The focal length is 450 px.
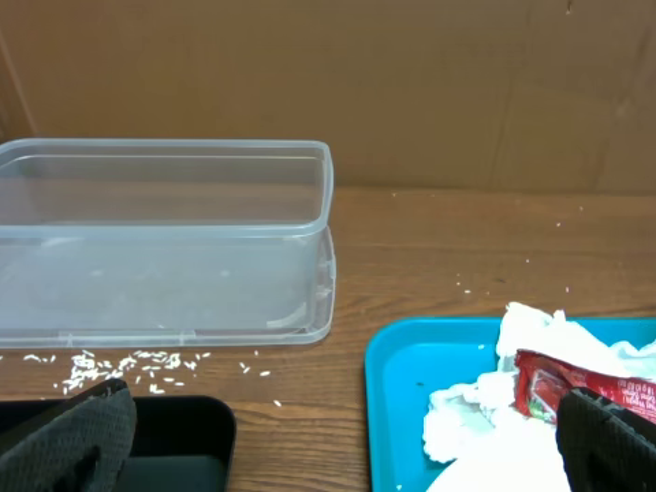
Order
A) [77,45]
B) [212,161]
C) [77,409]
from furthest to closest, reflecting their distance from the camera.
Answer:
[77,45] > [212,161] > [77,409]

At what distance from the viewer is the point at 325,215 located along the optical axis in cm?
31.2

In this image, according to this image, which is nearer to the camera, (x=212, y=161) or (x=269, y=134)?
(x=212, y=161)

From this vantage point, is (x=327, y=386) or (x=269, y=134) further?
(x=269, y=134)

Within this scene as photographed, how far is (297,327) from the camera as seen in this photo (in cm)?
36.4

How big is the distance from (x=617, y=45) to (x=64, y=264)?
61.4cm

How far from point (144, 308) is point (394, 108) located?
1.244 ft

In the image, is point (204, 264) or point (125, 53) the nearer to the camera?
point (204, 264)

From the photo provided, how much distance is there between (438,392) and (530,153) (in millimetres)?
407

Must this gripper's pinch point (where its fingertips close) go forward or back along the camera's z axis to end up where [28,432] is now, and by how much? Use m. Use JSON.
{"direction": "back", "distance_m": 0.025}

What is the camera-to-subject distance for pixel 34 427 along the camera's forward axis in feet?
0.233

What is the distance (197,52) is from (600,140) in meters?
0.525

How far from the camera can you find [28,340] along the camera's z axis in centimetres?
35.1

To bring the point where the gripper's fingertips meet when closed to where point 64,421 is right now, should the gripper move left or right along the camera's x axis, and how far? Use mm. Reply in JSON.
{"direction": "left", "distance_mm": 47}

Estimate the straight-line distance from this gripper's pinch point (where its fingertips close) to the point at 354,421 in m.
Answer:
0.214

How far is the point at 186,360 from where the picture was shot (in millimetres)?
339

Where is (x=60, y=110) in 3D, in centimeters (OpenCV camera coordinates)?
(-34.5, -17.6, 58.8)

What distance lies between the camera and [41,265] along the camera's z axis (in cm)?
32.4

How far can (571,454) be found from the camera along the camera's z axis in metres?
0.088

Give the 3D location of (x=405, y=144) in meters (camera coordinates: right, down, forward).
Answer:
(0.102, -0.134, 0.581)

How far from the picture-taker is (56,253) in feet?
1.043

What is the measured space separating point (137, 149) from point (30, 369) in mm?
221

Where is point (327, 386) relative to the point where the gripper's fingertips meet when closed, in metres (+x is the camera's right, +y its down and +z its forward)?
(-0.004, 0.066, 0.223)

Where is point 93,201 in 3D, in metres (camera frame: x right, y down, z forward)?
(-0.249, -0.047, 0.482)

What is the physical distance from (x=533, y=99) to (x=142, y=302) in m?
0.500

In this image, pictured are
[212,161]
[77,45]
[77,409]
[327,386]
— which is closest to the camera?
[77,409]

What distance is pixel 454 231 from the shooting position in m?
0.512
